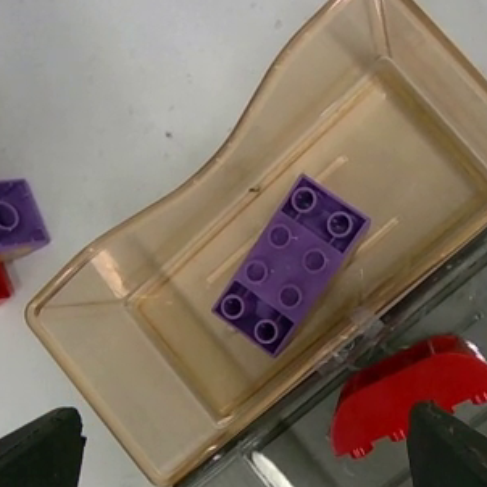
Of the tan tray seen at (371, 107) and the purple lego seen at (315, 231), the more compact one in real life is the purple lego.
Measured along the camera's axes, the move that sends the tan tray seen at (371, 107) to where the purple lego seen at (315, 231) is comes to 2.3 cm to the left, 5.0 cm down and 0.9 cm back.
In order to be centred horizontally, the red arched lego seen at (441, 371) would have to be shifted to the left.
